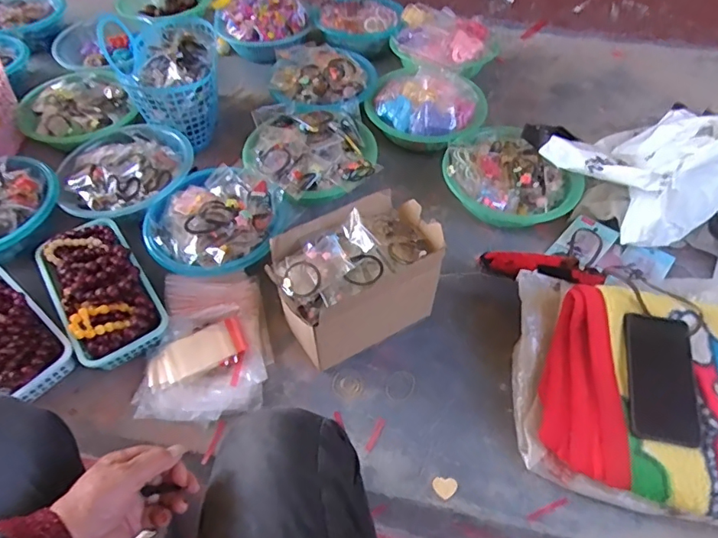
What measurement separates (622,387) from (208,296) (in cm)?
58.5

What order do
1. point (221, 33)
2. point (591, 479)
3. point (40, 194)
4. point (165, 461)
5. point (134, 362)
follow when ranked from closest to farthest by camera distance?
point (165, 461)
point (591, 479)
point (134, 362)
point (40, 194)
point (221, 33)

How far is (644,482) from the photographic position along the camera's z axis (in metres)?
0.594

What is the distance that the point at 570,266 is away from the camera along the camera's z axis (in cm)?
75.4

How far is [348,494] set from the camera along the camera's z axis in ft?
1.571

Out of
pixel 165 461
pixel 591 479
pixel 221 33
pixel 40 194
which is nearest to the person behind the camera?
pixel 165 461

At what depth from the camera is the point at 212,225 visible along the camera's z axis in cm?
80.2

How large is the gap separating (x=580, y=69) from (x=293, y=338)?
964 millimetres

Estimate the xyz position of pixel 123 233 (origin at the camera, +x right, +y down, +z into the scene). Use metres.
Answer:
(-0.391, -0.059, 0.842)

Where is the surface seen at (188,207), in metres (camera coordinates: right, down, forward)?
(-0.279, -0.101, 0.829)

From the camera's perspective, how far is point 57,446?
1.519 ft

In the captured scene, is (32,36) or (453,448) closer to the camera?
(453,448)

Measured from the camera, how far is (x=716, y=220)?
2.821 feet

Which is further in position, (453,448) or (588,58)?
(588,58)

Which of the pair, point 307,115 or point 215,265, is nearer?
point 215,265

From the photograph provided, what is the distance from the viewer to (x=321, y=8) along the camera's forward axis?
1.206 meters

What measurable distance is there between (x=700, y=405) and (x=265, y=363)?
0.573 meters

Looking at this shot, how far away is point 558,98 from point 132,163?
883 millimetres

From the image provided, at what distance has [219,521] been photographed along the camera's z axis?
1.502ft

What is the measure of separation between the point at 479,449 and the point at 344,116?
61.9 cm

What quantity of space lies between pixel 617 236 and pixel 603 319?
0.256 m

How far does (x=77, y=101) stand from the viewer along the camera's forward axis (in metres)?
1.015

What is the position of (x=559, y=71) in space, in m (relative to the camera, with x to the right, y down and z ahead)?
(0.475, -0.469, 1.207)
